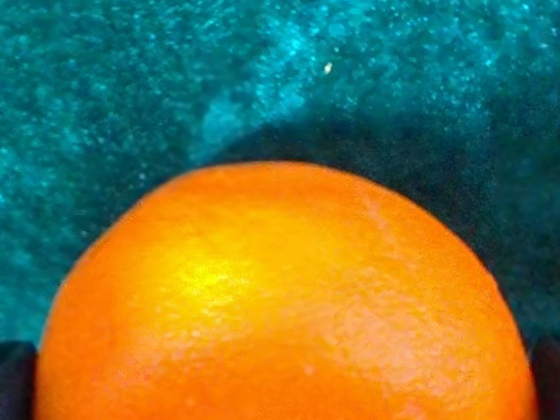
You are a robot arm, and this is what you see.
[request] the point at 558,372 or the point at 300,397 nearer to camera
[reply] the point at 300,397
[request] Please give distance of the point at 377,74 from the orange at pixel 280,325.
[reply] approx. 5.5 cm
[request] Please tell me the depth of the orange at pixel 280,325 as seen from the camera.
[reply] approx. 9.2 cm
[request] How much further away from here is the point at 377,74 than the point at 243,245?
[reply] approx. 3.3 cm
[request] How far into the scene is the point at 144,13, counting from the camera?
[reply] approx. 12.3 cm
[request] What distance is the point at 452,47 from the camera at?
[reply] approx. 12.8 cm
